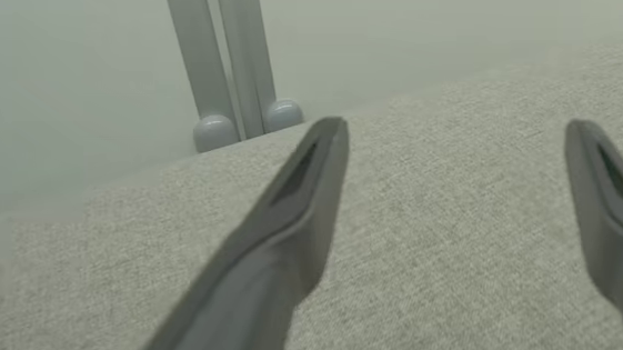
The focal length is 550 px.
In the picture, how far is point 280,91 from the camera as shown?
23.19 inches

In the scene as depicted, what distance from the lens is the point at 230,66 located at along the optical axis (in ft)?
1.85

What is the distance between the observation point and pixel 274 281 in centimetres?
7.9

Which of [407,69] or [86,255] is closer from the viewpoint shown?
[86,255]

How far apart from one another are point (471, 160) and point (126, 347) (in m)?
0.14

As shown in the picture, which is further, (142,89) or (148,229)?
(142,89)

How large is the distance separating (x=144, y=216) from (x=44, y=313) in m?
0.05

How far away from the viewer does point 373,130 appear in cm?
26.1

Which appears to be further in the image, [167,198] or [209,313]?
[167,198]

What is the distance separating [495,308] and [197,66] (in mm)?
453

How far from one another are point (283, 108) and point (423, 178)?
389 millimetres

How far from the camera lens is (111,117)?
0.55m

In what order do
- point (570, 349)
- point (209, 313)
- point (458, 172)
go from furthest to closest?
point (458, 172), point (570, 349), point (209, 313)

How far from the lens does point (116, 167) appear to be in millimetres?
579

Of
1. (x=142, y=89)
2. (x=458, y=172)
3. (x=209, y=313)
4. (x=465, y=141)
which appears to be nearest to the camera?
(x=209, y=313)

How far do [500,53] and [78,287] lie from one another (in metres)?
0.58

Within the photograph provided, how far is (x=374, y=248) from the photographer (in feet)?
0.62

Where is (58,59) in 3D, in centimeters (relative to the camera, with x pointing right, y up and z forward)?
(-21.3, 10.1, 51.3)

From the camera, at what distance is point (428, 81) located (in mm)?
642

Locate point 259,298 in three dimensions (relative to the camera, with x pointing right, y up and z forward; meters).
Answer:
(-0.006, -0.016, 0.076)

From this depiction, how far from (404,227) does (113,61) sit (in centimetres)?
41.1

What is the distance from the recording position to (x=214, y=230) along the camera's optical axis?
21.5 cm

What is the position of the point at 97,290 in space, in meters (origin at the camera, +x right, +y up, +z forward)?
(-0.067, -0.036, 0.198)
